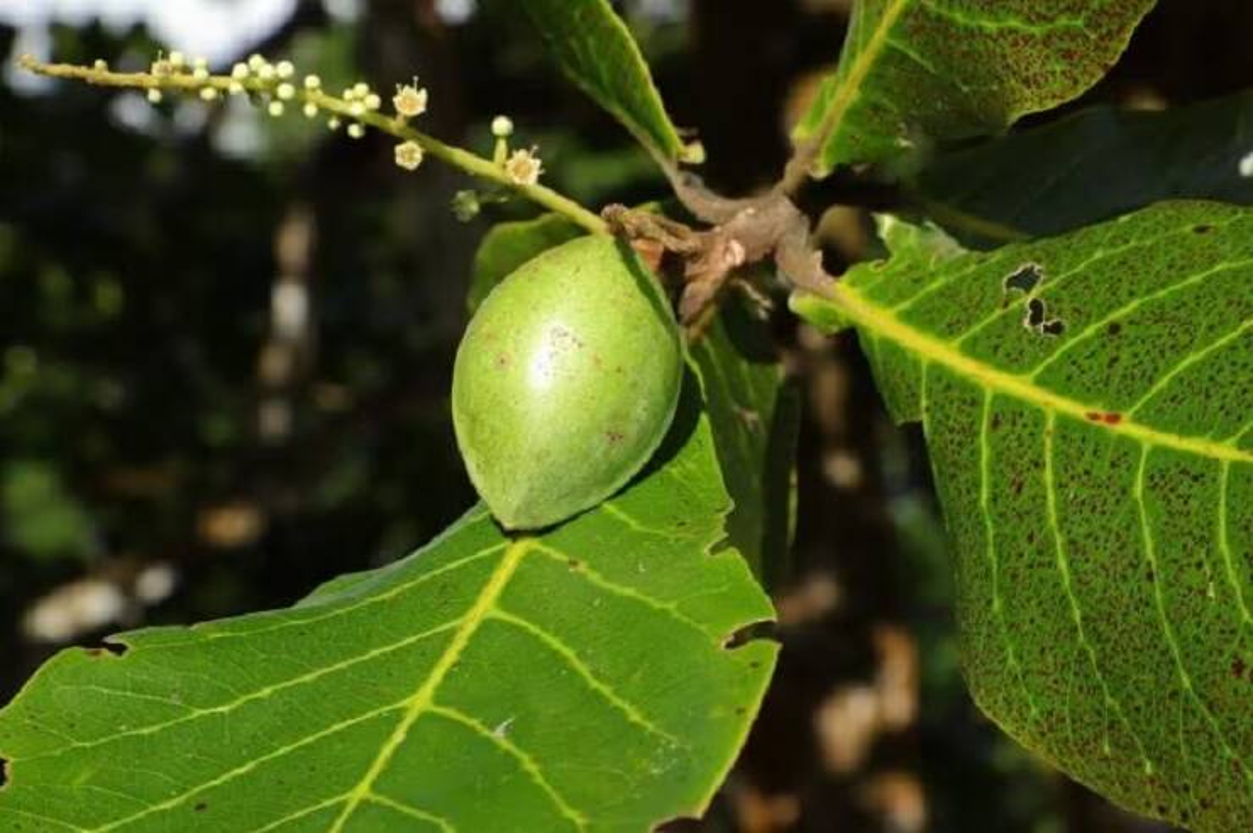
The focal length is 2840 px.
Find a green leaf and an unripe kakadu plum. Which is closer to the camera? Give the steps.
Green leaf: pixel (752, 434), depth ≈ 46.9 cm
Unripe kakadu plum: pixel (564, 381), depth ≈ 40.0 cm
Depths: 40.0 < 46.9
Closer: unripe kakadu plum
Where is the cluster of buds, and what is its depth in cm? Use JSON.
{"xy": [341, 107], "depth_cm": 40.5}
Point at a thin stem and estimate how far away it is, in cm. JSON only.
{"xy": [329, 107], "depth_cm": 40.7}
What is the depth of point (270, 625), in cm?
41.6
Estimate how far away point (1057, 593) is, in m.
0.40
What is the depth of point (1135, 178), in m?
0.49
